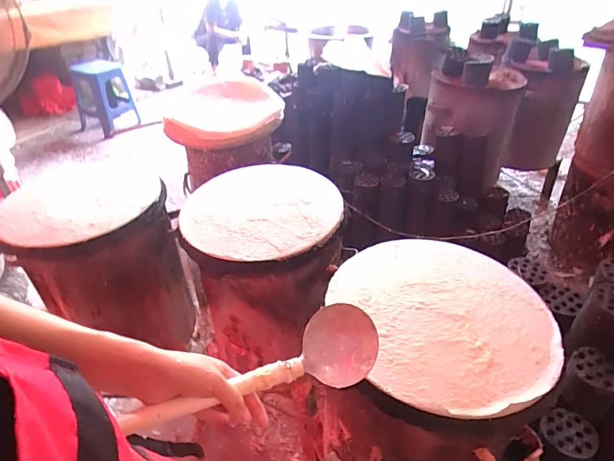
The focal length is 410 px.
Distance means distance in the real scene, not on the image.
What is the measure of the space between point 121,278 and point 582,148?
216.4cm

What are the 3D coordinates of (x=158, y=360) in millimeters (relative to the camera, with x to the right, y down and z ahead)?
(-141, 123, 390)

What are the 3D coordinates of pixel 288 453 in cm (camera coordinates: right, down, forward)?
(-6.1, 73.3, 135.1)

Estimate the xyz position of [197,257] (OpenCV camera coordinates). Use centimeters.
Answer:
(-23.7, 5.8, 88.8)

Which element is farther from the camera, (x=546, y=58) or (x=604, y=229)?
(x=546, y=58)

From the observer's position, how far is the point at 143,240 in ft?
3.498

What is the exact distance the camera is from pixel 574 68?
6.948 feet

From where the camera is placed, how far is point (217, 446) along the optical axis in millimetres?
1391

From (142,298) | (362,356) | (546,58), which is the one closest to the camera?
(362,356)

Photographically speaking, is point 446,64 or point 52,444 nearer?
point 52,444

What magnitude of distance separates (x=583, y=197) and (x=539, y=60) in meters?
0.854

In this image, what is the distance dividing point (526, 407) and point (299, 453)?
969mm

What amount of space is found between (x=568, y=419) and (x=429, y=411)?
19.72 inches

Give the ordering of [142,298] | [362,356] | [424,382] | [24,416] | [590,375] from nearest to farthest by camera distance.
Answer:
[24,416] → [362,356] → [424,382] → [590,375] → [142,298]

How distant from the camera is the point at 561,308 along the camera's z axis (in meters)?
1.005

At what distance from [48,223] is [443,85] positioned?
1776 millimetres

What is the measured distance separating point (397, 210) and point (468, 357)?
123.7cm

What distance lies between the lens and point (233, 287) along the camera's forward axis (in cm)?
93.8

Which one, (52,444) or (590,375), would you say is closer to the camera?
(52,444)

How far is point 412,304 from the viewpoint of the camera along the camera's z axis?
2.346 feet

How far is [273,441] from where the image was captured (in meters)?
1.393

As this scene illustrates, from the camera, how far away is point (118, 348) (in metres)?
0.385

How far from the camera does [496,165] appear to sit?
226.1 cm
